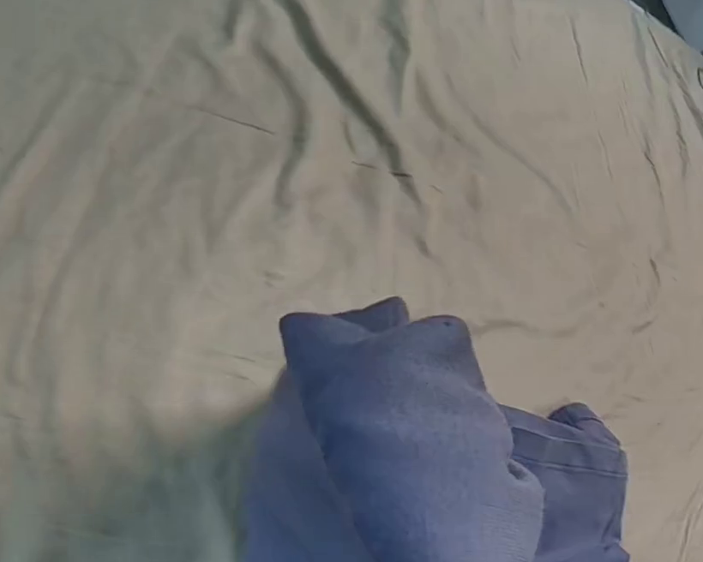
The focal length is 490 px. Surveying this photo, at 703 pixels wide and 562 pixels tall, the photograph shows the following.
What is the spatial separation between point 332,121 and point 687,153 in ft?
1.896

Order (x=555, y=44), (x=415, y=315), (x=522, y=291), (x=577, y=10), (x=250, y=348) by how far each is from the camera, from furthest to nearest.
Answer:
(x=577, y=10) → (x=555, y=44) → (x=522, y=291) → (x=415, y=315) → (x=250, y=348)

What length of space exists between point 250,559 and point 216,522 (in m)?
0.026

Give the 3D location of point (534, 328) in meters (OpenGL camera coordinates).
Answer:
(0.142, -0.036, -0.358)

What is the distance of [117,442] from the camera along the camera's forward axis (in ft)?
0.768

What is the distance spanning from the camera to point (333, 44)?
0.419 m

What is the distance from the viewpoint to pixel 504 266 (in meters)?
0.375

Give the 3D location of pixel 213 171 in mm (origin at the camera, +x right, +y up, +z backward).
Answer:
(-94, 74, -323)

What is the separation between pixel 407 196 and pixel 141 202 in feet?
0.627

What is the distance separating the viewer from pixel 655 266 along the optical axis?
457 mm

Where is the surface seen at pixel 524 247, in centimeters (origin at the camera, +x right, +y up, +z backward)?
(14.4, 3.1, -39.2)

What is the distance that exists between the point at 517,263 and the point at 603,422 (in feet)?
0.494

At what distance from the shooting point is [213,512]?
23.3 cm

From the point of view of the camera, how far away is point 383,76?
0.421 metres

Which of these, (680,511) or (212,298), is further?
(680,511)

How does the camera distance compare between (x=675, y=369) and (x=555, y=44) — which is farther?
(x=555, y=44)

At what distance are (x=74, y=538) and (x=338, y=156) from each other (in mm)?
299

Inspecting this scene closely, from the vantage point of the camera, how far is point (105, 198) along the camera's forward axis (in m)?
0.289

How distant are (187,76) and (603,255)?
402mm

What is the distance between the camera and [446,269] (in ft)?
1.157

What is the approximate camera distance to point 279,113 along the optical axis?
0.363 metres

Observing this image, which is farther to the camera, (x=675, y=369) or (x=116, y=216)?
(x=675, y=369)

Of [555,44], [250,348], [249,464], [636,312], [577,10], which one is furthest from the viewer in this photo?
[577,10]
